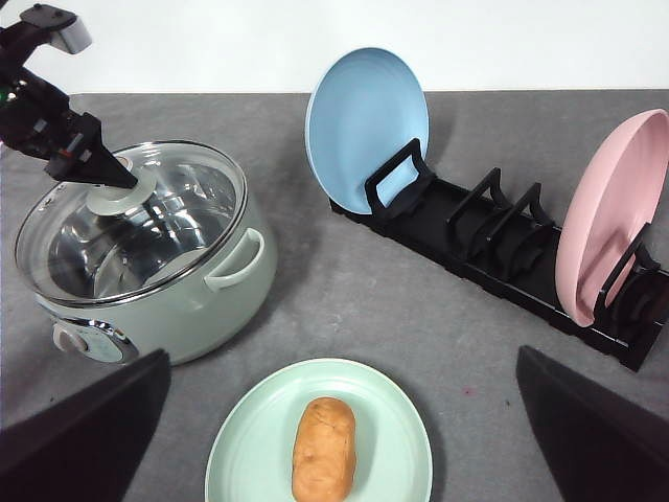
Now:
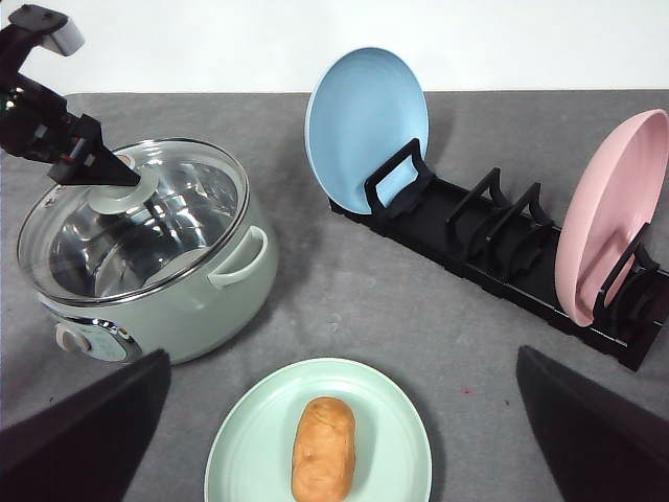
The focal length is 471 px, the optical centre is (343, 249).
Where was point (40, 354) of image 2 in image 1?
[39, 354]
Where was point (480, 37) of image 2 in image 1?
[480, 37]
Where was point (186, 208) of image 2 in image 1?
[184, 209]
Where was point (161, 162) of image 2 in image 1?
[159, 163]
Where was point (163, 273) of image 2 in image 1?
[162, 273]
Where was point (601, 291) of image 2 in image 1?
[602, 291]
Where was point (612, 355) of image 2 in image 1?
[612, 355]
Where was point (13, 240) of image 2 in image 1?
[12, 240]
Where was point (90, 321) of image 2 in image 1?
[87, 322]
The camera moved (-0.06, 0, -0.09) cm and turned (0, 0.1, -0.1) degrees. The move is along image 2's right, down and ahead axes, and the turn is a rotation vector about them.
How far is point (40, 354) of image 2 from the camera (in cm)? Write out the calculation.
In image 1: (39, 354)
Lens distortion: small
Corrected for the turn = (39, 354) rotated by (0, -0.1, 0.1) degrees = (38, 354)
Disparity in x = 38 - 40 = -2 px, too small to triangulate
Depth: about 57.1 cm
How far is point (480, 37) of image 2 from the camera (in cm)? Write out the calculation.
In image 1: (480, 37)
Lens distortion: small
Corrected for the turn = (480, 37) rotated by (0, -0.1, 0.1) degrees = (479, 37)
Disparity in x = 479 - 480 = -1 px, too small to triangulate
Depth: about 74.0 cm
